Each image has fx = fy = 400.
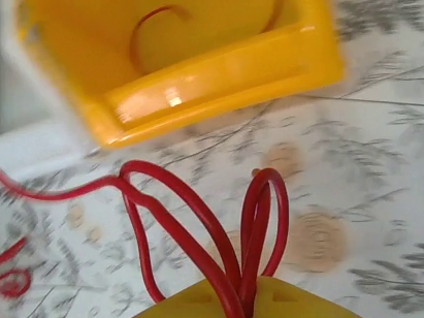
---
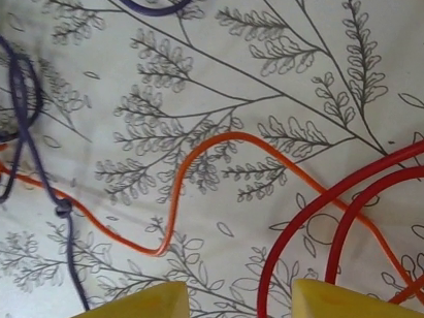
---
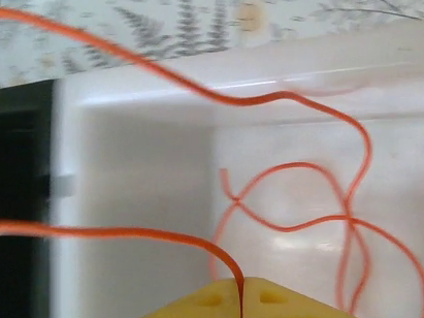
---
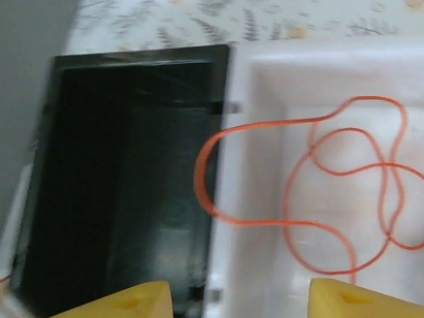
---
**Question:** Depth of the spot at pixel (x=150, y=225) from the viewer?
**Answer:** Roughly 29.0 cm.

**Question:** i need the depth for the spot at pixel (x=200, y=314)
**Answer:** Roughly 18.5 cm.

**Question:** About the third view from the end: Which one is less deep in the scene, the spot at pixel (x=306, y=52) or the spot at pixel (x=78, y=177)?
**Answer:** The spot at pixel (x=306, y=52).

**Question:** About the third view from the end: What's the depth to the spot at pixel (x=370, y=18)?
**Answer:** Roughly 8.7 cm.

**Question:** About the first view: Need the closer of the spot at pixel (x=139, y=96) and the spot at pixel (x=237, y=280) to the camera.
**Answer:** The spot at pixel (x=237, y=280).

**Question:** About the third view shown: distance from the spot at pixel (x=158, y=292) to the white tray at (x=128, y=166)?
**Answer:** Roughly 5.0 cm.

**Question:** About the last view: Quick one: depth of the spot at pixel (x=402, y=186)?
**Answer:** Roughly 23.2 cm.

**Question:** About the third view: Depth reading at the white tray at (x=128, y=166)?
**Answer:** Roughly 13.7 cm.

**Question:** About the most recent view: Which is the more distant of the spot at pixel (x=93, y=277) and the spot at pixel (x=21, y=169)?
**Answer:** The spot at pixel (x=21, y=169).

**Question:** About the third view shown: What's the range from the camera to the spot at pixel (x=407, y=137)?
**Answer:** Roughly 14.7 cm.

